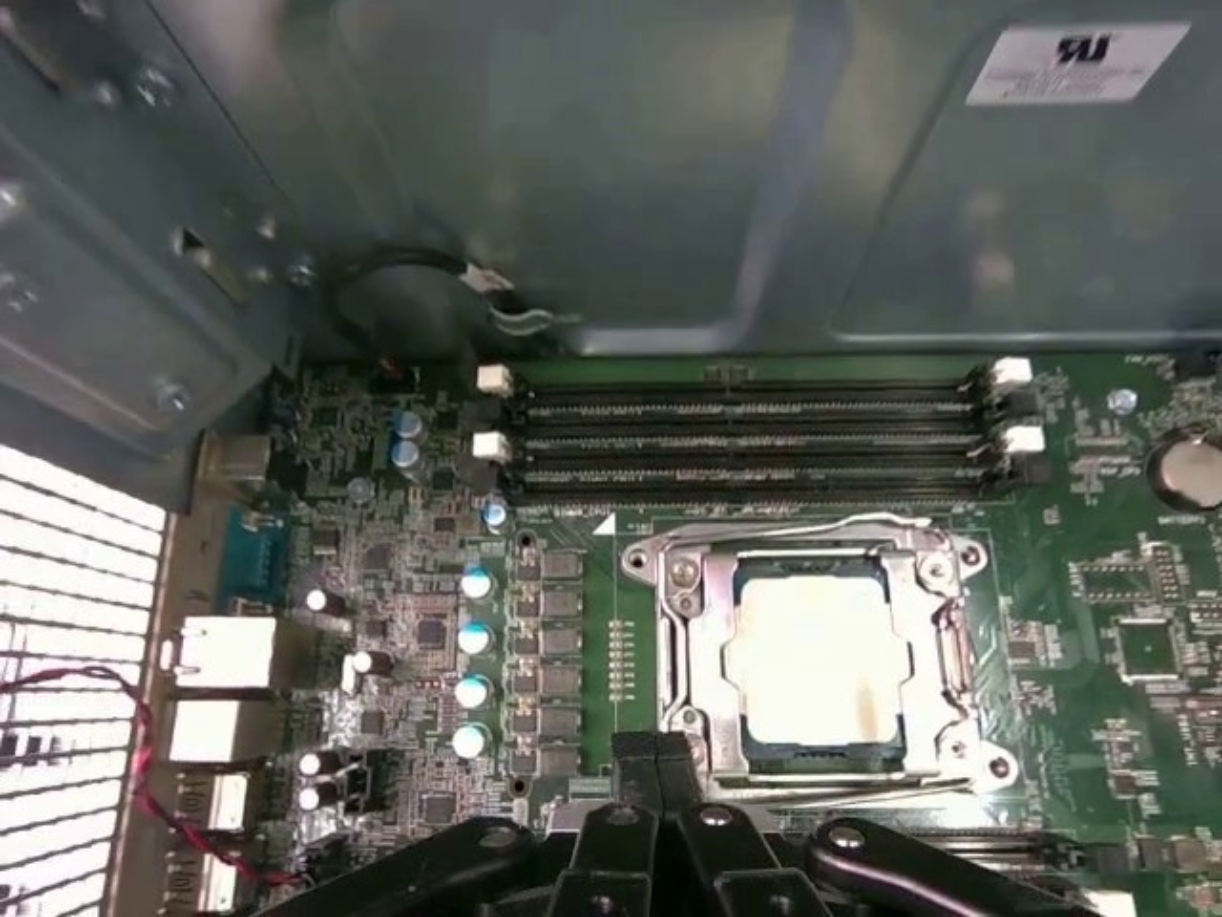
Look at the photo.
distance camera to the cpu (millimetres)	199
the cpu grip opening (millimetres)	49
